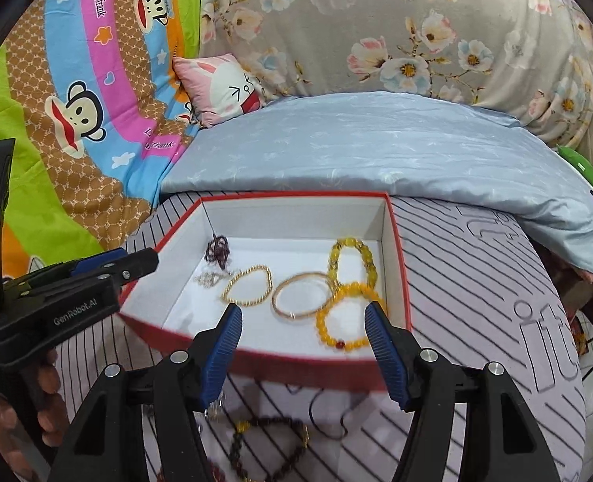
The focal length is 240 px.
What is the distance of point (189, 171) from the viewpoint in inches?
18.41

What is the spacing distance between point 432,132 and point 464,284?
1.593ft

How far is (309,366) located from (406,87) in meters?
1.130

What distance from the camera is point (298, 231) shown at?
296mm

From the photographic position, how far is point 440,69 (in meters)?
0.707

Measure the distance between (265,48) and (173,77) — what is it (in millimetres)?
426

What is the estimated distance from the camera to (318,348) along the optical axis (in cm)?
18.9

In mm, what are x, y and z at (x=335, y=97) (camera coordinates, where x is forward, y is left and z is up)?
(878, -157, 590)

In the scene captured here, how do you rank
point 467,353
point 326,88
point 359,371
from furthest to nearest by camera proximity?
1. point 326,88
2. point 467,353
3. point 359,371

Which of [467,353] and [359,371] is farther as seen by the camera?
[467,353]

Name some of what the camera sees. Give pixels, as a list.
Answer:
- dark bead bracelet (270, 447)

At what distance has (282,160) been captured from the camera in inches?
17.04

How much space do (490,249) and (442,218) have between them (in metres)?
0.083

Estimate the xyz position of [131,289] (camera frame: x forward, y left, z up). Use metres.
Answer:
(0.184, 0.151, -0.043)

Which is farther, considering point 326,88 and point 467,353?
point 326,88

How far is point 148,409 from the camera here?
15.0 cm

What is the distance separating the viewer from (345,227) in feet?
0.916

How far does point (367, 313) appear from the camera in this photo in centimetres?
11.2
